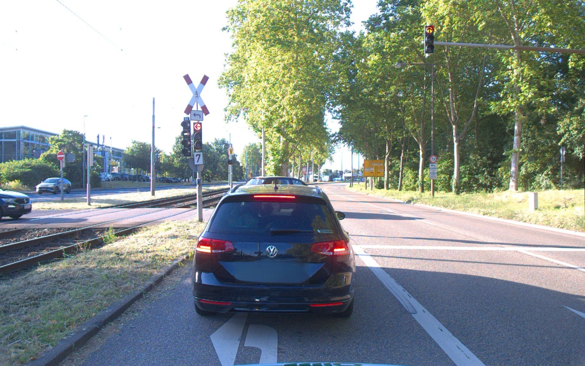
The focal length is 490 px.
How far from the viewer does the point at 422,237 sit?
13.7m

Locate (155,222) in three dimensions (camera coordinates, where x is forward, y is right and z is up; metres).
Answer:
(16.79, -4.84, -1.38)

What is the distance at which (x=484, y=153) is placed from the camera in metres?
50.9

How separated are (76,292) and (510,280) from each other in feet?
21.0

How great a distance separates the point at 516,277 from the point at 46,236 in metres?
12.4

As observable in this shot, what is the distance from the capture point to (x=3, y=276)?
8.07 metres

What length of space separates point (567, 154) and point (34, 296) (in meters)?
36.3

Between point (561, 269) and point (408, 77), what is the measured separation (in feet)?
142

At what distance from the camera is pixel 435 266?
29.8 feet

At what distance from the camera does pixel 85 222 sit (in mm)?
17245

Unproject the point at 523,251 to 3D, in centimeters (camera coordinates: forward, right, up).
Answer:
(1118, 514, -155)

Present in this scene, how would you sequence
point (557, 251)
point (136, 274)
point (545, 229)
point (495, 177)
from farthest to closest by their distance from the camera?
point (495, 177) → point (545, 229) → point (557, 251) → point (136, 274)

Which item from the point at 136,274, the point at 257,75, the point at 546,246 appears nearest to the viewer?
the point at 136,274

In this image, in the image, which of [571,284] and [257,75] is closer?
[571,284]

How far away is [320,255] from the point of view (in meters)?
4.74

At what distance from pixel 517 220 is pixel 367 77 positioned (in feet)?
97.9

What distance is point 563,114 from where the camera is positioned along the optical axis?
34.3 m

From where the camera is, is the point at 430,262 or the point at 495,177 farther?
the point at 495,177

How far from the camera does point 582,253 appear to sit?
11.0m

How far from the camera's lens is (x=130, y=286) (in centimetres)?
648

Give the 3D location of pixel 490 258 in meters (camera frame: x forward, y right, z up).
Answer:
(10.05, 3.95, -1.53)

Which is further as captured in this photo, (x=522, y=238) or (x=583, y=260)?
(x=522, y=238)

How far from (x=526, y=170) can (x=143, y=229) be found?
35.7 m
